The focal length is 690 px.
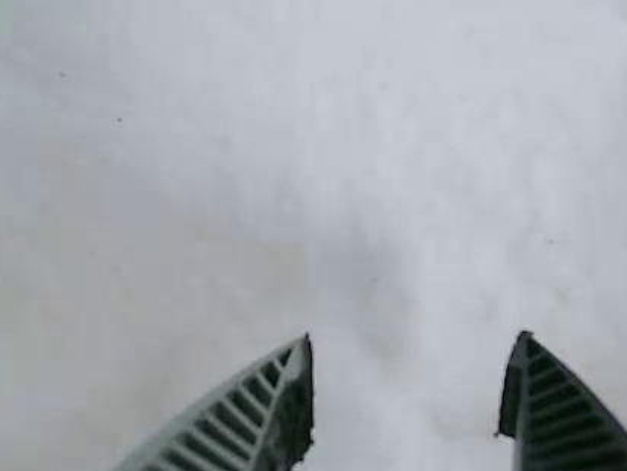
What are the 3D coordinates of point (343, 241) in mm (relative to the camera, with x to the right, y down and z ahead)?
(6, 1, 148)

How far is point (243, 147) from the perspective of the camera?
150 mm

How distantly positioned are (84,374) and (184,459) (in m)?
0.06

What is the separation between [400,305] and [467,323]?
0.01m

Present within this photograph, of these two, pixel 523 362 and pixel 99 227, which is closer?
pixel 523 362

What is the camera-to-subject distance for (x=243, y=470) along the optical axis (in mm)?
96

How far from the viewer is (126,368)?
0.15m

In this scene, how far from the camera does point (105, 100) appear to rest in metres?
0.15

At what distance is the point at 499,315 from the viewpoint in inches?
5.76

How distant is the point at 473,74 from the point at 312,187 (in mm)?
43

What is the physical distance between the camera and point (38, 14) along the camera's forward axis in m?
0.15

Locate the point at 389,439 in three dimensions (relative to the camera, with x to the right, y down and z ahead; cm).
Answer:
(1.6, 4.3, 14.5)

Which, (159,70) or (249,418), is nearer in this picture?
(249,418)

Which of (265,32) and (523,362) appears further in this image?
(265,32)

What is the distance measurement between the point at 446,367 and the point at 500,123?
0.177 ft

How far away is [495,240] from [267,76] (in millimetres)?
61

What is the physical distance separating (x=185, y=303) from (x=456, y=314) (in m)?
0.06

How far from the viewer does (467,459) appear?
145 millimetres

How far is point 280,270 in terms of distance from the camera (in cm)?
14.8

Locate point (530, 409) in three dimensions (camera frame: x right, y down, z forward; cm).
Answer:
(3.4, 2.7, 10.8)

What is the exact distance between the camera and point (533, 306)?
0.15m
